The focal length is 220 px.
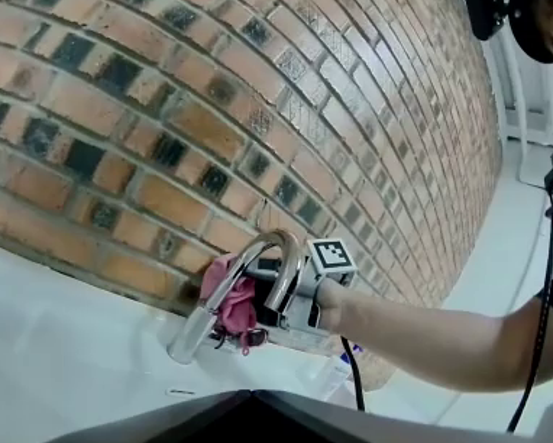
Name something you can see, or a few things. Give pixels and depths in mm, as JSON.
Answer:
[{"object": "cloth", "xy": [236, 297], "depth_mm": 312}, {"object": "faucet", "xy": [197, 326], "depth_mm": 285}]

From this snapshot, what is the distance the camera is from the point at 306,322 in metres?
0.278

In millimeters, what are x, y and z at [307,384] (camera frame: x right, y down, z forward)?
(94, 407, 460)

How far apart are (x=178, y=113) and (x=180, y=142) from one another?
0.136 ft

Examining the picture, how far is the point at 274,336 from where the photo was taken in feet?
1.556

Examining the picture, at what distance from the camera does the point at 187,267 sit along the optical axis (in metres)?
0.338

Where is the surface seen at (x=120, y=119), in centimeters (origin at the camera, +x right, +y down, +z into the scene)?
(-19.9, -15.0, 25.0)

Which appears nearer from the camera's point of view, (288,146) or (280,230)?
(280,230)

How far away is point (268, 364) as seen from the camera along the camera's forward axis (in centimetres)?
42.8

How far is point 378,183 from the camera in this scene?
0.534m

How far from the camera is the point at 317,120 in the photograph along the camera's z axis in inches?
16.13

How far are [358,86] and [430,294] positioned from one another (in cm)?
98.3

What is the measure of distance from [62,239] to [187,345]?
0.251m

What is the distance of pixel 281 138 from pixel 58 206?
0.358 meters

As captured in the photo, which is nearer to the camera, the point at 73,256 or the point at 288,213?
the point at 73,256

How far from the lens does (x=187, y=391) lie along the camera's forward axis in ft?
0.801

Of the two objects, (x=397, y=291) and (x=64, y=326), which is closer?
(x=64, y=326)

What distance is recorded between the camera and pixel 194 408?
0.201 ft
